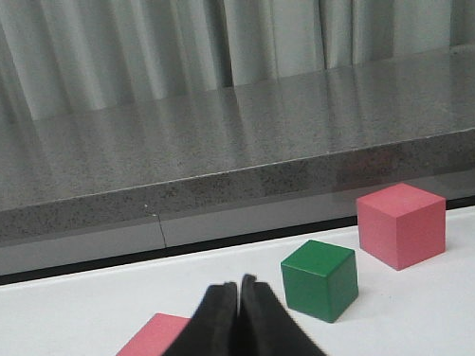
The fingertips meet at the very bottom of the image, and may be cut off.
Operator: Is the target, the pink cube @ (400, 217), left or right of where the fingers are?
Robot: right
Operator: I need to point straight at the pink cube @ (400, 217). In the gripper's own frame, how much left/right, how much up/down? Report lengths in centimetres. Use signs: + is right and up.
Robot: [15.7, -8.9]
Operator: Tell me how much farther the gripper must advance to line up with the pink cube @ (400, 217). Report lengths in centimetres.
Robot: 30.7
